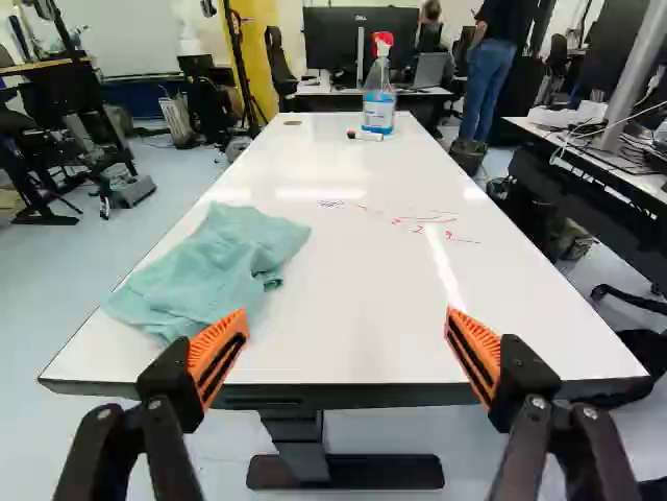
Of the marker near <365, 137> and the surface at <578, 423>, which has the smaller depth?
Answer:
surface at <578, 423>
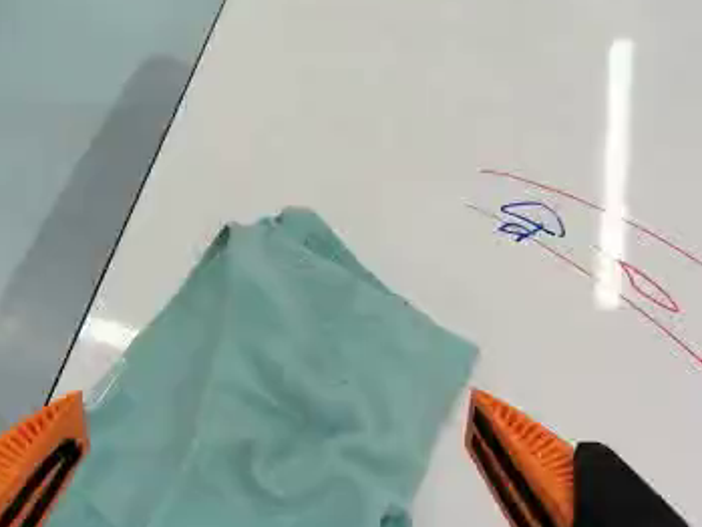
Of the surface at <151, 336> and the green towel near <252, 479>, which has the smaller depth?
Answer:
green towel near <252, 479>
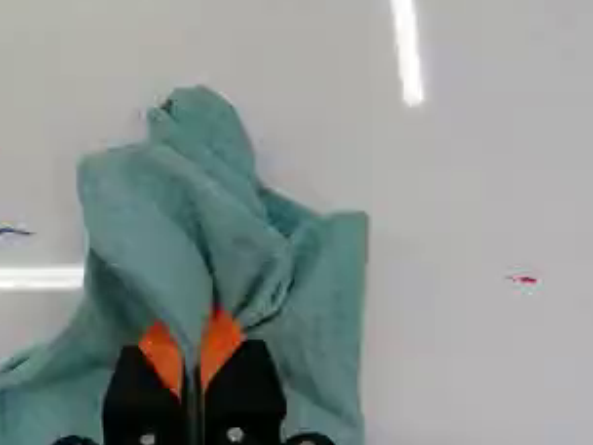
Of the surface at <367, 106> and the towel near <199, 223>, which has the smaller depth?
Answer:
towel near <199, 223>
